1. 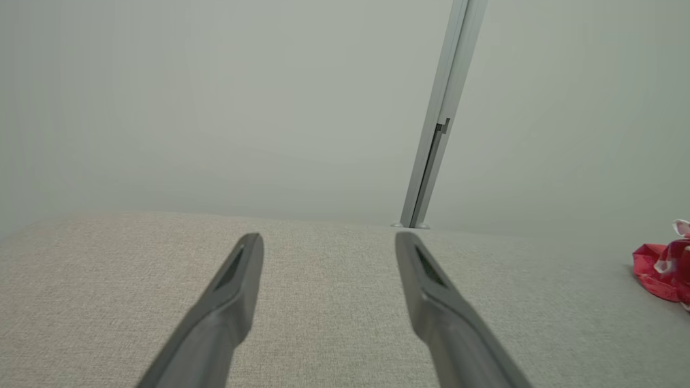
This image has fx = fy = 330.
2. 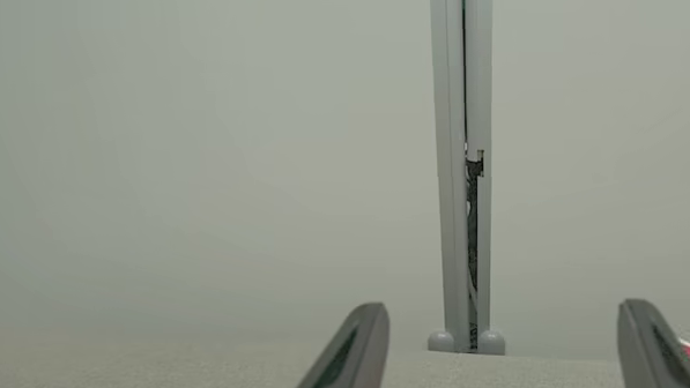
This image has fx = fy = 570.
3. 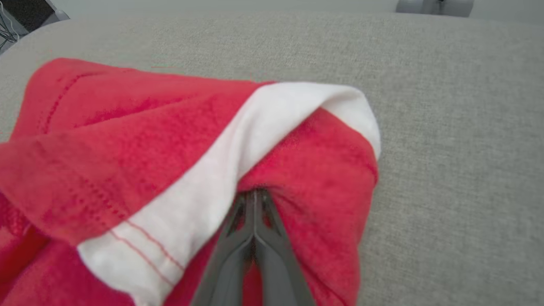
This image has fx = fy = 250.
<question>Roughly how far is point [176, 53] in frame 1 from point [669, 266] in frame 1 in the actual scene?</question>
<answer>Approx. 33.4 inches.</answer>
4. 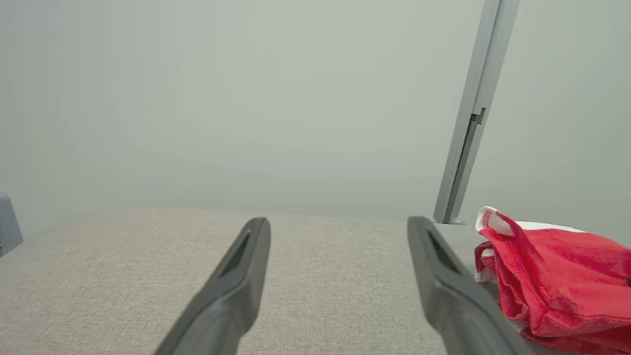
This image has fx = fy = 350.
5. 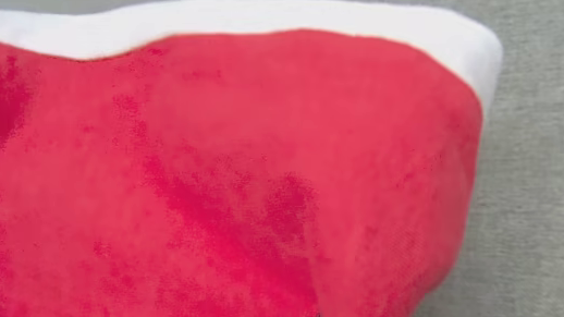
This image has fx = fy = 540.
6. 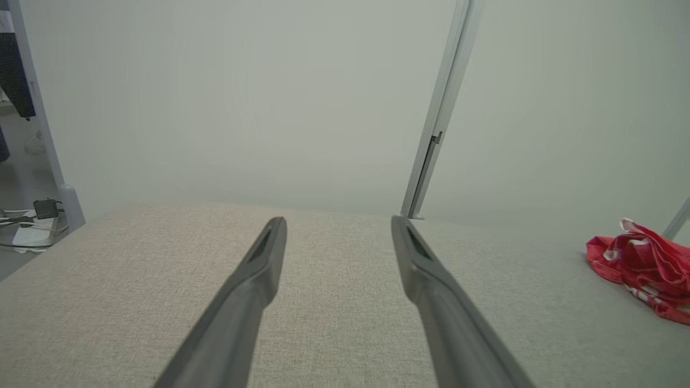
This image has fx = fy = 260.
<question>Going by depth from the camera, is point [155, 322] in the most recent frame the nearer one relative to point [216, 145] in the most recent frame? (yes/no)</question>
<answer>Yes.</answer>
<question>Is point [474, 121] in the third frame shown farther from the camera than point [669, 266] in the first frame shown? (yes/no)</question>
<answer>No.</answer>
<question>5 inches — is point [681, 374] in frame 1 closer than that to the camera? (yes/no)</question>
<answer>No.</answer>
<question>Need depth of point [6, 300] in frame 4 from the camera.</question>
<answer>Approx. 12.0 inches.</answer>
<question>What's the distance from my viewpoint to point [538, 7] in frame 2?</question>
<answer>Approx. 26.2 inches.</answer>
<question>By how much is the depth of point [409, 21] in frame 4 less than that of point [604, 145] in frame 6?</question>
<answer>4.6 inches.</answer>
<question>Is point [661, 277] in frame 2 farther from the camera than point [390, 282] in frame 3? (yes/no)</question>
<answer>Yes.</answer>
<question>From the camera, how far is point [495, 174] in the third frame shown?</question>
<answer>Approx. 5.1 inches.</answer>
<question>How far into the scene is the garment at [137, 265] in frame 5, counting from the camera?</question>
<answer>Approx. 6.6 inches.</answer>
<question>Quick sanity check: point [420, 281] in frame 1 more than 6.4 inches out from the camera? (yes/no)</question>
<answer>No.</answer>
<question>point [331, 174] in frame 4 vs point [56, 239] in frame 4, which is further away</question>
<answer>Point [331, 174] in frame 4.</answer>
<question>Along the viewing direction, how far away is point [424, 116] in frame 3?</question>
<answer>Approx. 6.2 inches.</answer>
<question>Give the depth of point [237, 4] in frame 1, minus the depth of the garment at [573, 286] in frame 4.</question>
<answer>14.2 inches.</answer>
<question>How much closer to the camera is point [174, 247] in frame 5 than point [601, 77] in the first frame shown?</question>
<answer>23.5 inches.</answer>
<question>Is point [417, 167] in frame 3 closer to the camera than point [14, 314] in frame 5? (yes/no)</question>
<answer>Yes.</answer>
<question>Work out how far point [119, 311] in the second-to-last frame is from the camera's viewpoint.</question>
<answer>Approx. 6.7 inches.</answer>
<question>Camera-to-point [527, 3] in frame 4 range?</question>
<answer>Approx. 25.5 inches.</answer>
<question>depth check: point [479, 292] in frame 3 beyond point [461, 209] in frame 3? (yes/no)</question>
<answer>No.</answer>
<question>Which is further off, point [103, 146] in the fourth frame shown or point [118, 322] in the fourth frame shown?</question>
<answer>Point [103, 146] in the fourth frame shown.</answer>
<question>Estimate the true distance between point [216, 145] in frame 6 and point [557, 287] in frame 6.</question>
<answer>Approx. 30.5 inches.</answer>
